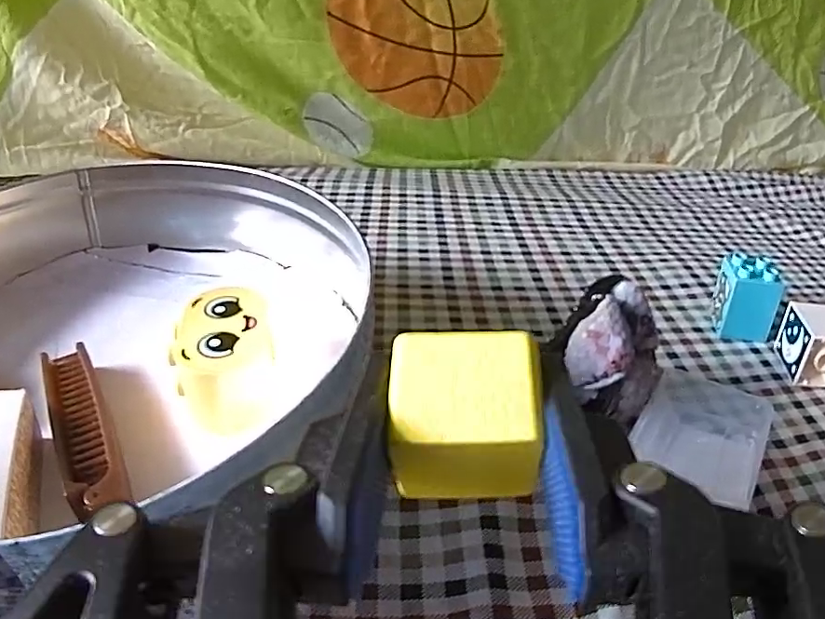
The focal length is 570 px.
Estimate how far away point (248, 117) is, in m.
0.486
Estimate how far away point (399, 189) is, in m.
0.473
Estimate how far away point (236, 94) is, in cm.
47.1
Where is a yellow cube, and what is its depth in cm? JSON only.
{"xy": [462, 391], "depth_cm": 10.3}
